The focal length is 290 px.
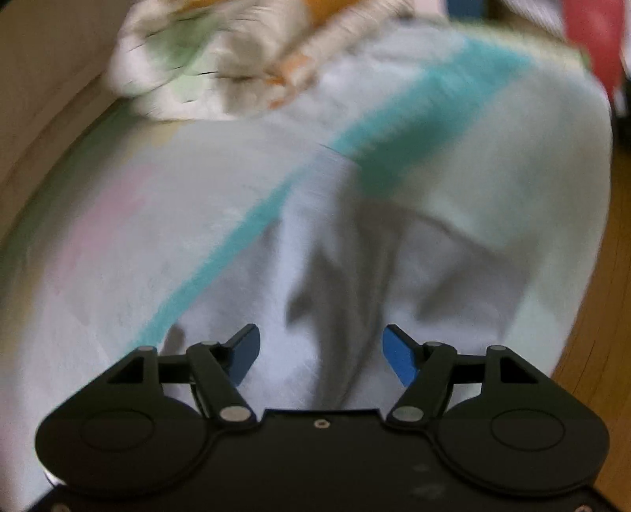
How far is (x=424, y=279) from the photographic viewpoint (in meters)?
0.218

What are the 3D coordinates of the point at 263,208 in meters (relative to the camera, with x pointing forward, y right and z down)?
(0.322, -0.065, -0.067)

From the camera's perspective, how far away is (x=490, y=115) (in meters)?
0.304

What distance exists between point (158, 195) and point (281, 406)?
0.392 metres

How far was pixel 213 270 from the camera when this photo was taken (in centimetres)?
29.6

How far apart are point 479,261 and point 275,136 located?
0.329m

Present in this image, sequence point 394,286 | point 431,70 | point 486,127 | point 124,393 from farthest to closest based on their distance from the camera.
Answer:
point 431,70 > point 486,127 > point 394,286 > point 124,393

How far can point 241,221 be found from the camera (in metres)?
0.323

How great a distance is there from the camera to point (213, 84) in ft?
1.173

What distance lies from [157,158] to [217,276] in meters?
0.391

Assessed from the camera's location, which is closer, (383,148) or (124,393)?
(124,393)

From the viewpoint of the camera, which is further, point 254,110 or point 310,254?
point 254,110

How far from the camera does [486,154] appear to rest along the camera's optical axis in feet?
0.892

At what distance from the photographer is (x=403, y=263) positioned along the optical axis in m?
0.229

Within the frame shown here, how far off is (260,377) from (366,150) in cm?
26.5

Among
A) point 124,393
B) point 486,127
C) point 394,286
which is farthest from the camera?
point 486,127

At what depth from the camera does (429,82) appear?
369 mm

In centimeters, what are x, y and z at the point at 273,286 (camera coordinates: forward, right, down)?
(25.6, -4.2, 1.6)

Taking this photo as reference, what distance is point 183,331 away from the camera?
262 millimetres

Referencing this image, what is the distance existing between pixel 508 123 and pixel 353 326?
1.069ft

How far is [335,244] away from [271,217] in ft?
0.296

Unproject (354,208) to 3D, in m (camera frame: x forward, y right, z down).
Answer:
(0.273, 0.031, -0.056)

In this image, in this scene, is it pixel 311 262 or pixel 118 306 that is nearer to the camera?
pixel 311 262
